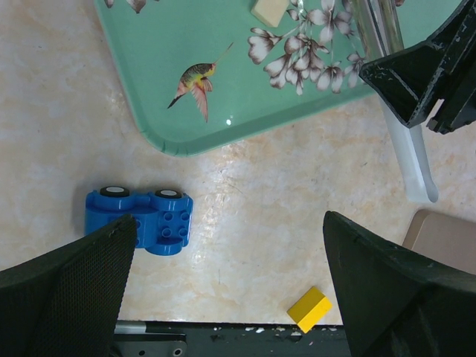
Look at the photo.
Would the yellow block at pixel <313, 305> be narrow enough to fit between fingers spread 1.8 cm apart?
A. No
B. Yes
A
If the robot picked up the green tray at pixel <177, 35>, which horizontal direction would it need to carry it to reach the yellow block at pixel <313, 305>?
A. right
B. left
A
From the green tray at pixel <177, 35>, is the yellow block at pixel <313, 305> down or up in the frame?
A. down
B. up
A
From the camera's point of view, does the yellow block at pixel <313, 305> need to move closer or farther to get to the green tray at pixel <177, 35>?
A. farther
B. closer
B
